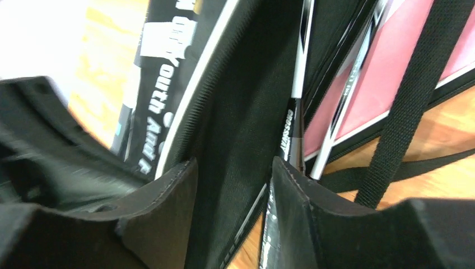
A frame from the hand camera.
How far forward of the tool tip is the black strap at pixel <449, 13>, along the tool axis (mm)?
Roughly 61 mm.
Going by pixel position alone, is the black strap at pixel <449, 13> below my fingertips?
No.
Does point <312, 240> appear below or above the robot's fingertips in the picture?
Point <312, 240> appears below the robot's fingertips in the picture.
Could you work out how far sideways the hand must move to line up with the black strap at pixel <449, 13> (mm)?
131 mm to the right to line up with the black strap at pixel <449, 13>.
